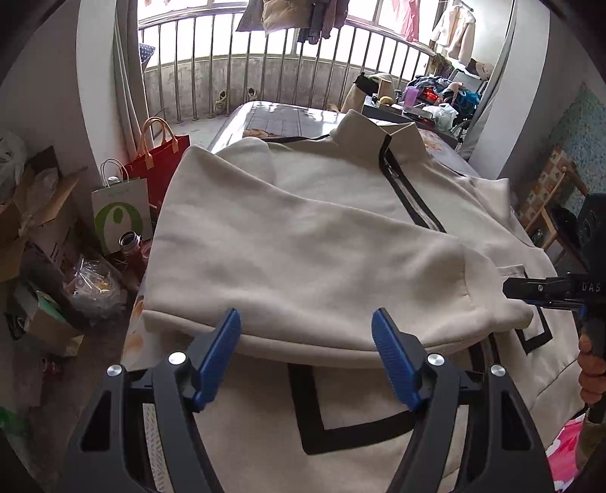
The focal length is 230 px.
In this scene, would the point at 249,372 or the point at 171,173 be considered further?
the point at 171,173

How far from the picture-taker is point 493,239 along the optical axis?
10.16 inches

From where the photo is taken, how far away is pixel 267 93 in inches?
65.94

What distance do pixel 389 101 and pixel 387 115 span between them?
0.103 metres

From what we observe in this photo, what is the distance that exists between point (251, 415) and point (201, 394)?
66 millimetres

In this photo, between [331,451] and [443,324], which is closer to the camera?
[331,451]

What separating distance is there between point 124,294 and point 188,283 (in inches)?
25.57

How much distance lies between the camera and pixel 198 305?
0.413 feet

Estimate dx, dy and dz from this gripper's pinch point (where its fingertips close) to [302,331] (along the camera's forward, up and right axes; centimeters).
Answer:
(-0.1, -0.9, 0.0)

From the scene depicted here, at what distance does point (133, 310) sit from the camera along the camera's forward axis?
0.501 ft

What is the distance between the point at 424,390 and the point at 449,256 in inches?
6.47

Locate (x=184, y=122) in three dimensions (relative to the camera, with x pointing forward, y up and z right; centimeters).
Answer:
(161.0, 116.3, -103.9)

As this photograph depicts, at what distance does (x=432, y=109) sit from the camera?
986 millimetres

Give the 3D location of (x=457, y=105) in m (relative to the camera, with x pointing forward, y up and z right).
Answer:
(1.163, 1.097, 1.137)

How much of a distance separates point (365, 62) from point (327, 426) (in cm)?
243.8

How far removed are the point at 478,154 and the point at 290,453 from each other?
1819 millimetres

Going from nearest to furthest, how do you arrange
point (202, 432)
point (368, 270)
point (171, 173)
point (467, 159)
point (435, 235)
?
point (202, 432), point (368, 270), point (435, 235), point (171, 173), point (467, 159)

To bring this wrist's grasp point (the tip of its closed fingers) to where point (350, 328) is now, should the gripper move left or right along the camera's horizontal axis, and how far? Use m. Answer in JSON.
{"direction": "right", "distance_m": 0.031}

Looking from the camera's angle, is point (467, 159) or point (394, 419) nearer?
point (394, 419)

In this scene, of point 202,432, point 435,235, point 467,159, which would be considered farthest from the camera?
point 467,159

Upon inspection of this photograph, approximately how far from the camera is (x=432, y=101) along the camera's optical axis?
1251mm

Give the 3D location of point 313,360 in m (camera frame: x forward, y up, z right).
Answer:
(0.125, -0.061, 0.006)

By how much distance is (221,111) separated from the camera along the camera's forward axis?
168.0 centimetres

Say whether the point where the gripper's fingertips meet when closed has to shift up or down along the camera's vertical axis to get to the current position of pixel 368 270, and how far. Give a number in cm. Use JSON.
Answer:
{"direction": "up", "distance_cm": 2.3}

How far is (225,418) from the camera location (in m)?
0.106

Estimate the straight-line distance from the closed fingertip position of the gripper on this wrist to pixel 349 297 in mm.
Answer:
47

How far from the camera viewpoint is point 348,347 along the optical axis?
0.431ft
